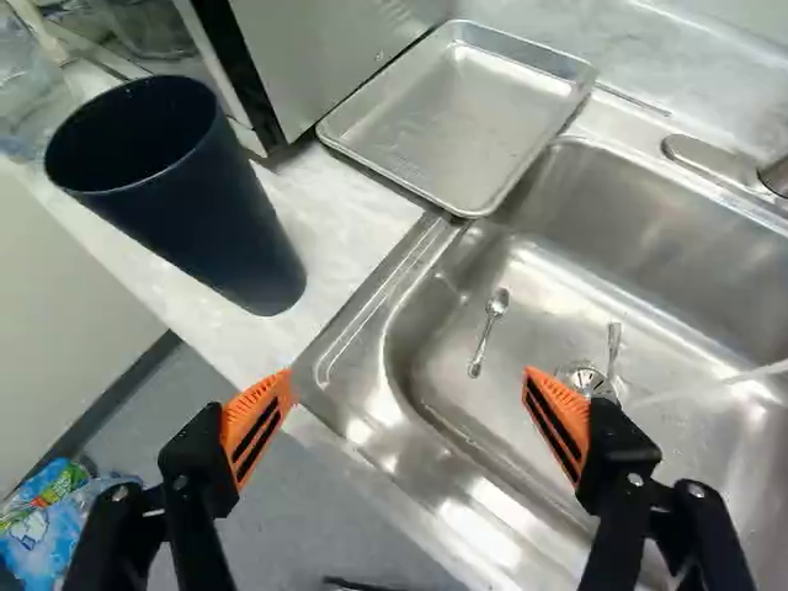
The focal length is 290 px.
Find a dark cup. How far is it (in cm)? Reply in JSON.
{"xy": [149, 154], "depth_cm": 18.1}
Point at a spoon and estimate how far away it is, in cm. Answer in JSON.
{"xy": [496, 307], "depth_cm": 48.7}
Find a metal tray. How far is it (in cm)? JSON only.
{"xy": [452, 122], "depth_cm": 37.9}
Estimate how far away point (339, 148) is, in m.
0.330
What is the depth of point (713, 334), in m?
0.429
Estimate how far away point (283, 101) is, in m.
0.288
